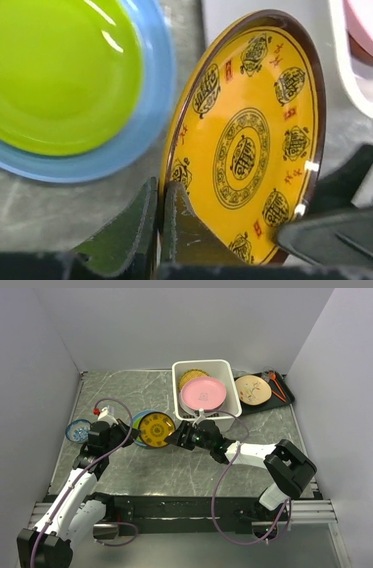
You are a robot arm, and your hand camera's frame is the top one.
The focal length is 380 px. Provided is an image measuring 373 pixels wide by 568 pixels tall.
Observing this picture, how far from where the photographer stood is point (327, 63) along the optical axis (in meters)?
0.263

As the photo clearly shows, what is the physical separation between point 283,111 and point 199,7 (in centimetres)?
22.8

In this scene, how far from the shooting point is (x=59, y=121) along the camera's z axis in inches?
11.15

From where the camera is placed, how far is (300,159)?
24.2 centimetres

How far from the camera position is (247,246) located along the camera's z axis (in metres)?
0.220

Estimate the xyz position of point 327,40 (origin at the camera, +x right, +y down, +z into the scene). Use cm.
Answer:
(9.6, -6.7, 26.1)

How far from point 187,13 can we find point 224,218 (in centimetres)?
26.3

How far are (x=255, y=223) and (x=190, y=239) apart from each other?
0.147 m

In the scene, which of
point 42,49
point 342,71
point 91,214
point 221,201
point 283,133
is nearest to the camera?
point 221,201

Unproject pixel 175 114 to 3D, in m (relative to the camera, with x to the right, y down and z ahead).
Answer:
(-0.004, -0.010, 0.148)

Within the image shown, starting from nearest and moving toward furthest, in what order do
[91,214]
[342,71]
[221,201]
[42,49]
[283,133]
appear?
[221,201] < [283,133] < [342,71] < [42,49] < [91,214]

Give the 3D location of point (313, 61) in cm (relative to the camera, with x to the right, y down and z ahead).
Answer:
(7.2, -4.5, 21.9)

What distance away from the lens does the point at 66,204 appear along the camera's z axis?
0.295 m

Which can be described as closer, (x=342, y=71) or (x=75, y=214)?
(x=342, y=71)

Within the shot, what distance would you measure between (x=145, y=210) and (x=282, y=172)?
14.9 cm

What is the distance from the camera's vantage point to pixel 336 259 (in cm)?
22.5

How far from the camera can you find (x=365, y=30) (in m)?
0.313

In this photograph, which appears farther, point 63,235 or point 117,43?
point 117,43

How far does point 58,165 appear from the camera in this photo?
0.277m

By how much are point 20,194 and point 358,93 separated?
0.246 meters

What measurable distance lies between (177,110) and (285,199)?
12.2 cm

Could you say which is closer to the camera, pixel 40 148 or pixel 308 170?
pixel 308 170

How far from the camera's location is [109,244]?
0.084 metres
